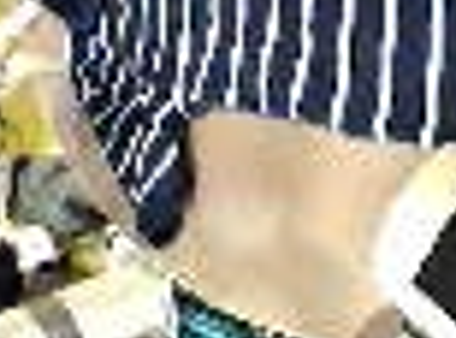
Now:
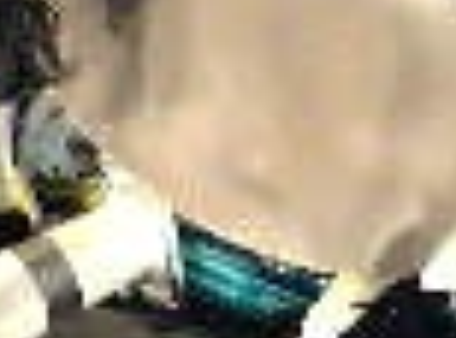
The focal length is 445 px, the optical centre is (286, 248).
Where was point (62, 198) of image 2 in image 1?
[58, 258]
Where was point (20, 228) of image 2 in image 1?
[12, 280]
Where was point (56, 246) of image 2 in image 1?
[62, 304]
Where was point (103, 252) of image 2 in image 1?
[108, 311]
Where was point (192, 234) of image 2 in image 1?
[188, 301]
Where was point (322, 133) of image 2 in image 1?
[312, 225]
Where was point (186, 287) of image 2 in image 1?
out of view
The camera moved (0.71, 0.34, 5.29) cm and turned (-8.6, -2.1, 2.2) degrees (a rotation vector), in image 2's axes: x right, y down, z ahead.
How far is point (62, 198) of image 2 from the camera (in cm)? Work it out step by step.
Same point in image 1: (58, 258)
Lens distortion: too large to triangulate
Depth ~ 163.8 cm
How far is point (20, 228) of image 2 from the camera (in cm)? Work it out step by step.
Same point in image 1: (12, 280)
Lens distortion: too large to triangulate
Depth ~ 144.9 cm
